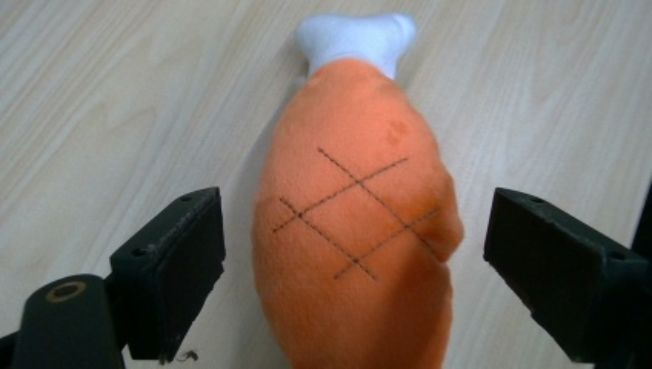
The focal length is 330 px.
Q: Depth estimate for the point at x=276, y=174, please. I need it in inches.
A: 4.5 inches.
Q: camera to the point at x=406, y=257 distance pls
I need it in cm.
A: 10.6 centimetres.
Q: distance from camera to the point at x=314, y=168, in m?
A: 0.112 metres.
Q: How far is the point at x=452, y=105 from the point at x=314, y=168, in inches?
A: 3.8 inches.
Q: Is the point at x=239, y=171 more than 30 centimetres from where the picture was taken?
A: No.
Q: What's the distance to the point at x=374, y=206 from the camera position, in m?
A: 0.108 metres.
